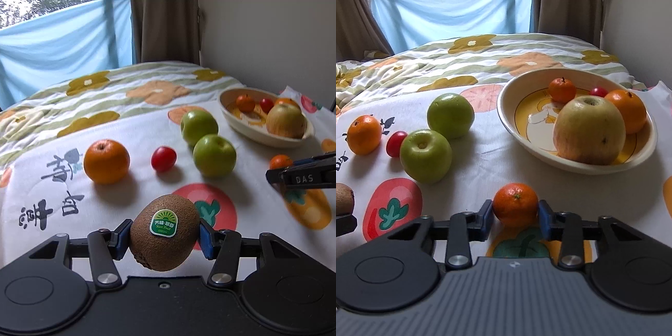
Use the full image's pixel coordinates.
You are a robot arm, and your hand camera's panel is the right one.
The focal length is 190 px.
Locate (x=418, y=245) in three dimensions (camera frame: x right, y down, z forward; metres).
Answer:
(-0.033, 0.030, 0.065)

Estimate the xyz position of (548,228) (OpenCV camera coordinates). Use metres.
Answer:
(0.023, 0.032, 0.097)

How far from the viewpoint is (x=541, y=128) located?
0.731 ft

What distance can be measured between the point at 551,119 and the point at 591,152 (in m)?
0.097

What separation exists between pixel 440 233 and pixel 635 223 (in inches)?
6.66

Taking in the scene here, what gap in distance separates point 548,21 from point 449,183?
1.409 metres

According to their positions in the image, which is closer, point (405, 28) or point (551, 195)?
point (551, 195)

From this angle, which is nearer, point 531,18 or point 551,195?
point 551,195

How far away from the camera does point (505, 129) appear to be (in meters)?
0.233

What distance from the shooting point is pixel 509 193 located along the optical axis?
13.3 cm

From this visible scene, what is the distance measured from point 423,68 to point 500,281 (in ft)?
3.399

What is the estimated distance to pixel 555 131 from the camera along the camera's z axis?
173mm

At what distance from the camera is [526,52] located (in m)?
0.815

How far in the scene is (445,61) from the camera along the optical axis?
0.850 meters

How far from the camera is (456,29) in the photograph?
1199 mm

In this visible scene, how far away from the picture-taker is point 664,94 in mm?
249

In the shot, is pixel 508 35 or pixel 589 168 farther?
pixel 508 35
